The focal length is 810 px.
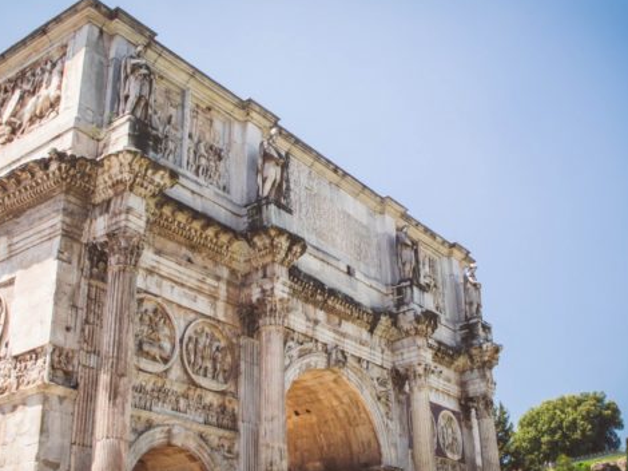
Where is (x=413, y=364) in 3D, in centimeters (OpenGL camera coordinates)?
(236, -306, -1932)

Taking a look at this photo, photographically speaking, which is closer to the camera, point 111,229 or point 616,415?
point 111,229

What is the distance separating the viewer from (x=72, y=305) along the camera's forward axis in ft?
41.5

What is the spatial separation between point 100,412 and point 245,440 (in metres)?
3.61

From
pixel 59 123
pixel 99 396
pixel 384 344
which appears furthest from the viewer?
pixel 384 344

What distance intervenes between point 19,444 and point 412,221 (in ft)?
44.8

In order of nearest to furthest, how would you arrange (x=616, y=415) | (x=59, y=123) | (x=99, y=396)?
(x=99, y=396) < (x=59, y=123) < (x=616, y=415)

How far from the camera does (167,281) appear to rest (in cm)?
1424

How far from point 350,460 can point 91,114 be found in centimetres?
992

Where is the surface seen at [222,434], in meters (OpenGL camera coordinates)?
(-1.62, -3.50, -14.30)

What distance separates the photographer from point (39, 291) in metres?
12.8

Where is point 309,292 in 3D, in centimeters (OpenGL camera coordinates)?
(-10, -121, -1735)

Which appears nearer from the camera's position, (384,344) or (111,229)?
(111,229)

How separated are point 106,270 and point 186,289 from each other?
6.00 feet

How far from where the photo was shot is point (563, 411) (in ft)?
190

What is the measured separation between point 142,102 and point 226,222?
10.4 feet

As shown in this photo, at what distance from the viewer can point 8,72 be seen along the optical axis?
52.4 ft

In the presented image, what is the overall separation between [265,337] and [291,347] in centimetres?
148

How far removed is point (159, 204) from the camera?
14063mm

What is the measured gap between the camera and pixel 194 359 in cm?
1431

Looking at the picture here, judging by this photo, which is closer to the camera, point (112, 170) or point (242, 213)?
point (112, 170)

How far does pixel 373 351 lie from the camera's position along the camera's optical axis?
19.2 meters

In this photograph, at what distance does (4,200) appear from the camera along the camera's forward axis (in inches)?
552
